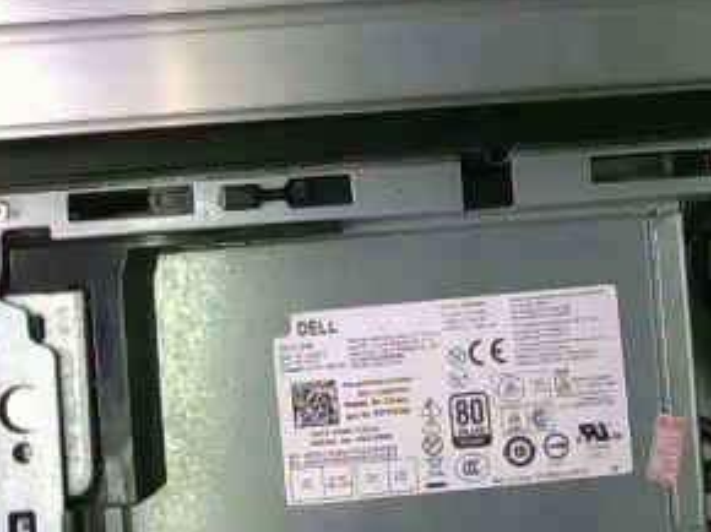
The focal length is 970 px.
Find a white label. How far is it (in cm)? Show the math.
Location: (471, 393)
Opposite edges: (278, 411), (624, 379)
Size in the image = √((624 − 278)² + (411 − 379)²) = 347 px
Physical size ≈ 7.7 cm
Distance = focal length × physical size / size in the image = 970 × 7.7 / 347 = 21.5 cm
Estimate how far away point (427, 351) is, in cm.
21.5
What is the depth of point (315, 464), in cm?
21.4
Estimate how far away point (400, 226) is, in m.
0.214
